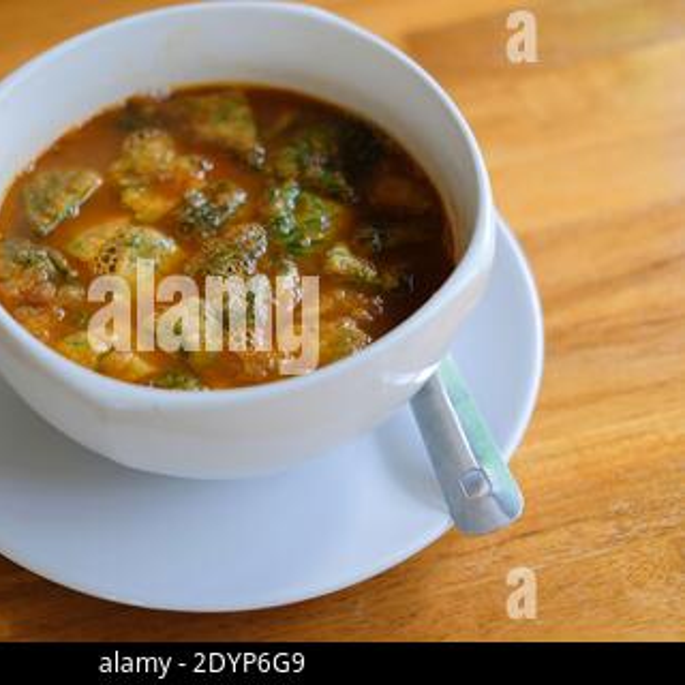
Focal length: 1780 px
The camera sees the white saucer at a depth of 54 centimetres.
